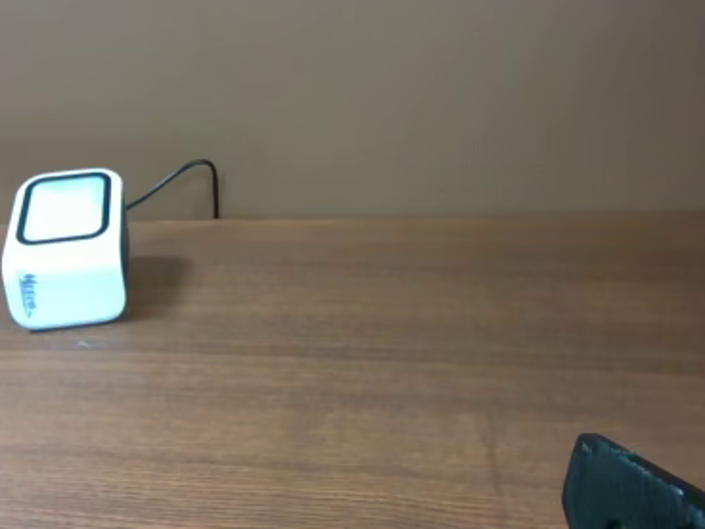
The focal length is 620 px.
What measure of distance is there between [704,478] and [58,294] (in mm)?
416

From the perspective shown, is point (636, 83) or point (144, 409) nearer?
point (144, 409)

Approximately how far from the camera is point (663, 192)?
0.63 metres

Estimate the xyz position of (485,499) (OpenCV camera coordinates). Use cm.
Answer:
(6.5, 11.7, 32.8)

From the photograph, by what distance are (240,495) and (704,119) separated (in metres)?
0.52

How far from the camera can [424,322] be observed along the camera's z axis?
46.6cm

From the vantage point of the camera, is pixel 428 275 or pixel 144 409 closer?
pixel 144 409

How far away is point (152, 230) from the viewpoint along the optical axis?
609 mm

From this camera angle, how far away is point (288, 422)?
0.37m

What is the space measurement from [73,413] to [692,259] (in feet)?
1.63

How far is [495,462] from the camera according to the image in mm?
351

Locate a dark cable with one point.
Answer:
(215,188)

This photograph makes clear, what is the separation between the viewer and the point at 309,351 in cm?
43.3

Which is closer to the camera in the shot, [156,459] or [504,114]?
[156,459]

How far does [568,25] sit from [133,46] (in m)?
0.38

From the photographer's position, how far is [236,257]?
0.56m

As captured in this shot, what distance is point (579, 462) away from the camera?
9.9cm

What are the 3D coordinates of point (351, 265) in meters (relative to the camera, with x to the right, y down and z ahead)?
(-0.002, 0.000, 0.543)
